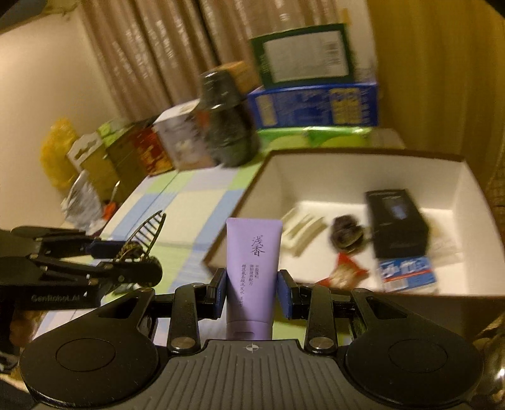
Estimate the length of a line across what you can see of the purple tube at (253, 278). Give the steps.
Physical size ≈ 2.6 cm
Endpoints: (228, 278), (276, 279)
Size in the image = √((276 − 228)² + (279 − 278)²) = 48 px
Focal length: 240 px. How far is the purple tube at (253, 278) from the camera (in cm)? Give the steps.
Distance from the camera = focal length × physical size ÷ size in the image = 240 × 2.6 ÷ 48 = 13.0 cm
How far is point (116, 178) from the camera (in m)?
1.175
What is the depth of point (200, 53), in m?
1.253
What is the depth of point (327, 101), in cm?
41.1
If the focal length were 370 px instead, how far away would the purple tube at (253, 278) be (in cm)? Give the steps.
Distance from the camera = focal length × physical size ÷ size in the image = 370 × 2.6 ÷ 48 = 20.0 cm
